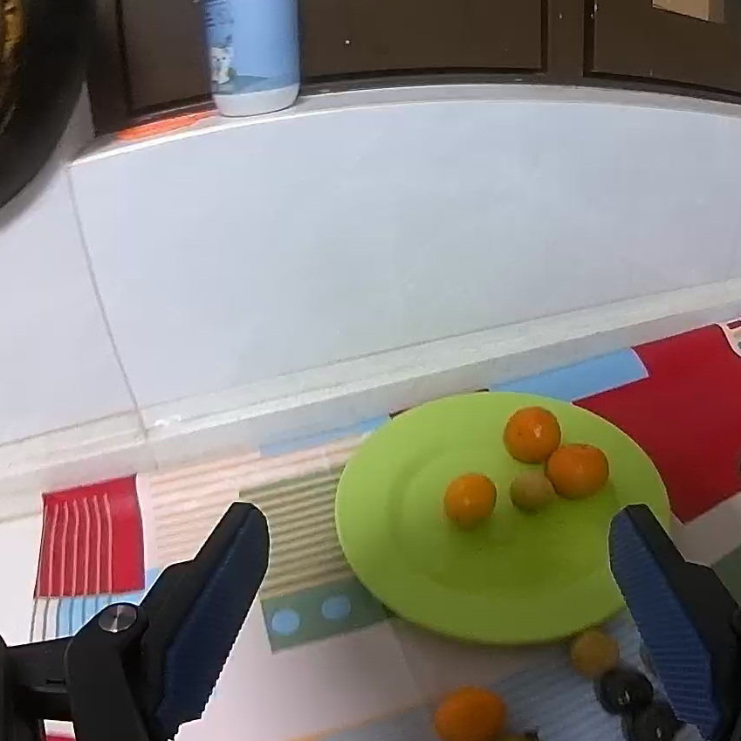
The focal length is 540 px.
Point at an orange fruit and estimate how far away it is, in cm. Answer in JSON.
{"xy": [530, 433], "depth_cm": 36.7}
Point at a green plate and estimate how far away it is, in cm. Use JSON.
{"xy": [520, 579], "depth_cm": 29.9}
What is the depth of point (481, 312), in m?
0.425
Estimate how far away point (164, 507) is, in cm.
33.9
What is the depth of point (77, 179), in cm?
25.5
